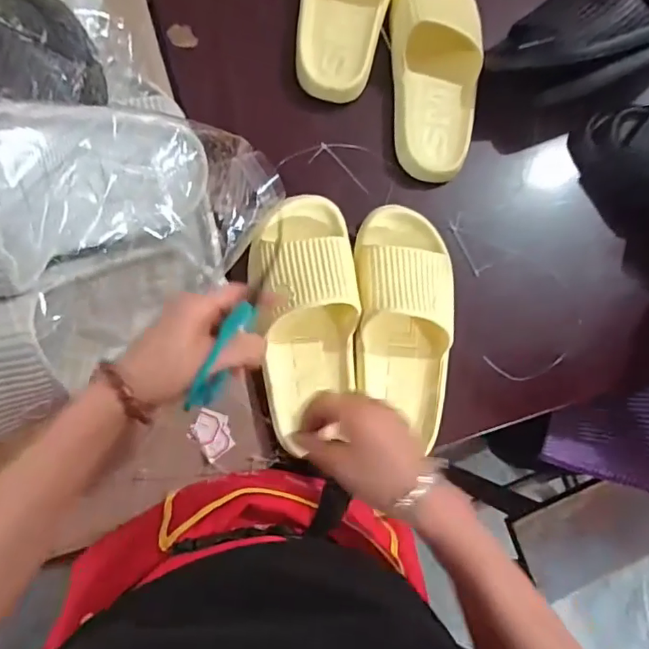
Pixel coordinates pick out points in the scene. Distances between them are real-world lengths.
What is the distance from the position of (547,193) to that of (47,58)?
539mm

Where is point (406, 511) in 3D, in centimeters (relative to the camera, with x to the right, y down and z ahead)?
(5.4, 12.2, 33.4)

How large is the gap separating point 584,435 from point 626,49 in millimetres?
525

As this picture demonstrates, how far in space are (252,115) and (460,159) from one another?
23.6cm

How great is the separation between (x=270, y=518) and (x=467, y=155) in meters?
0.442

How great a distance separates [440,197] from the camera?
58.1cm

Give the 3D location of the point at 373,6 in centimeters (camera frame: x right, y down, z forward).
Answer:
(5.3, -35.0, 56.7)

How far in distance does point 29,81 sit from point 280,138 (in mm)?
268

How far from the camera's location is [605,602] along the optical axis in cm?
131.7

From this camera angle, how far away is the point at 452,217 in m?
0.584

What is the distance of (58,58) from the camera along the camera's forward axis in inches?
14.58

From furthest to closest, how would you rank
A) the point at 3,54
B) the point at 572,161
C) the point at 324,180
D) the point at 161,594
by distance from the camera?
the point at 572,161
the point at 324,180
the point at 3,54
the point at 161,594

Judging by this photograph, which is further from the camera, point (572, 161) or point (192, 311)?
point (572, 161)

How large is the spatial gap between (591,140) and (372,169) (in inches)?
10.81

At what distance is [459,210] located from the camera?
0.587m

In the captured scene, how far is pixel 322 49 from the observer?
567 millimetres

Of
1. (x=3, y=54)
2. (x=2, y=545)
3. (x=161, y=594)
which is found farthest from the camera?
(x=3, y=54)

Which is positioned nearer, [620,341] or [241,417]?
[241,417]

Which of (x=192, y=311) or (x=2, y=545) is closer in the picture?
(x=2, y=545)

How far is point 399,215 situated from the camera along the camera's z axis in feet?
1.786

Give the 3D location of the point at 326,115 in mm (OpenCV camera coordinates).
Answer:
(2, -238, 584)

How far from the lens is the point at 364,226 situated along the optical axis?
54.4 centimetres

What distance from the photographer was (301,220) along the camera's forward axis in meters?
0.523
